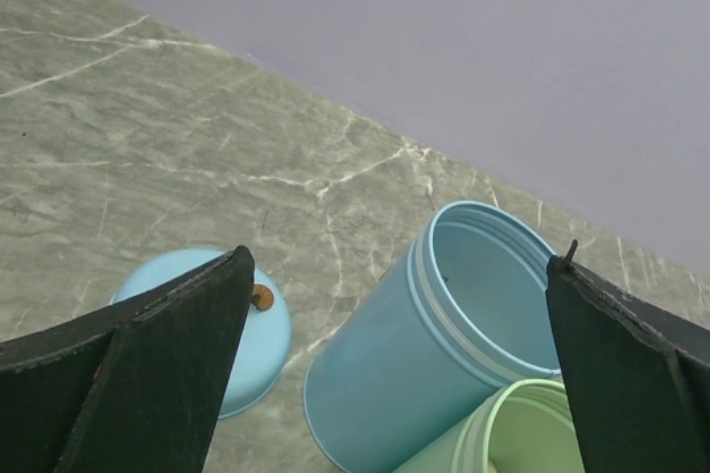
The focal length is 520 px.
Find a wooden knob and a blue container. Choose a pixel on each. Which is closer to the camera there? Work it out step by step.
Wooden knob: at (263, 295), depth ≈ 33.4 cm
Blue container: at (450, 328), depth ≈ 23.9 cm
Comparison: 23.9 < 33.4
Closer: blue container
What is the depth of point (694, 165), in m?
0.68
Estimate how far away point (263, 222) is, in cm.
41.5
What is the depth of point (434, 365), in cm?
24.9
